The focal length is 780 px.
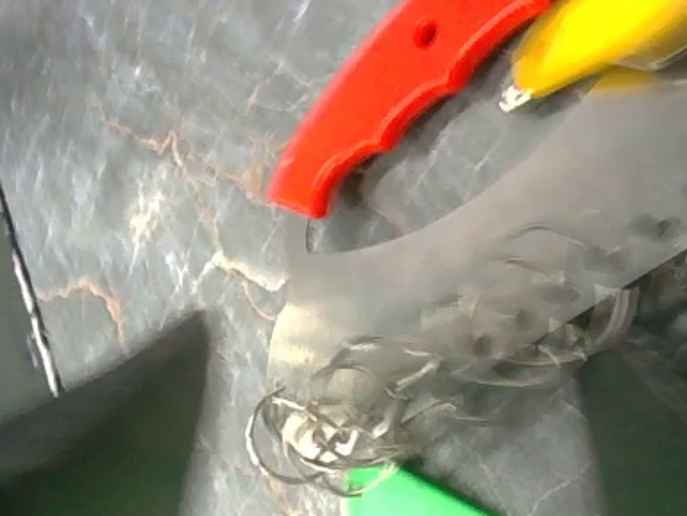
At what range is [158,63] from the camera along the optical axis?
0.877 ft

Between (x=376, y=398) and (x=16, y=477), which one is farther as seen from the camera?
(x=376, y=398)

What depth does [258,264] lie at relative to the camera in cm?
22.6

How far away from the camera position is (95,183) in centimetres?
29.5

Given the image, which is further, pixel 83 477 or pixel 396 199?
pixel 396 199

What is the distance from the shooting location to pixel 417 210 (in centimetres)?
18.4

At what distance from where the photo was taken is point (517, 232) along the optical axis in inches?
5.40

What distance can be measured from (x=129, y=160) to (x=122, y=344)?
6.5cm

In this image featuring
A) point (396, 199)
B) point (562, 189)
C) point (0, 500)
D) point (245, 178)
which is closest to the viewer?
point (0, 500)

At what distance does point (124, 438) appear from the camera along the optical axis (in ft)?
0.347

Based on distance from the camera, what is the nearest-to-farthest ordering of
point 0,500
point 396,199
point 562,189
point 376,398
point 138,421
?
1. point 0,500
2. point 138,421
3. point 562,189
4. point 376,398
5. point 396,199

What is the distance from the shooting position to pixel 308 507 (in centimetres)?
20.8

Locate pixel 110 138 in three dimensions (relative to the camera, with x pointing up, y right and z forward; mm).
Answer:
(44, -84, 288)

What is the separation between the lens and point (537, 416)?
16.0 centimetres

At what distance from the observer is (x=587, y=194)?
13.0 centimetres

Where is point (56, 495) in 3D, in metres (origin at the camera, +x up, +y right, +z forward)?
(-0.025, -0.031, 0.086)

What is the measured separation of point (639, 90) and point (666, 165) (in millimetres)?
14

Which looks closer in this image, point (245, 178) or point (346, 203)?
point (346, 203)

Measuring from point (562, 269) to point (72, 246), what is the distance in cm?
22.4

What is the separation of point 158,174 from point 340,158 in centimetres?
10.2

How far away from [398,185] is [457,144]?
0.020 metres

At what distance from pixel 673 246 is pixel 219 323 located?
0.148m

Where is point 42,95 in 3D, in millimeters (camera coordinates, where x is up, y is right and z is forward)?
(68, -125, 330)
